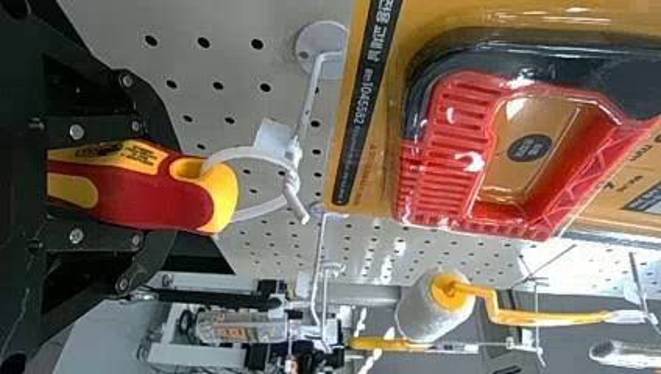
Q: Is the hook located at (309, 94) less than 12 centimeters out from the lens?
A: no
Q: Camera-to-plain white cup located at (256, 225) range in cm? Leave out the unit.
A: no plain white cup visible
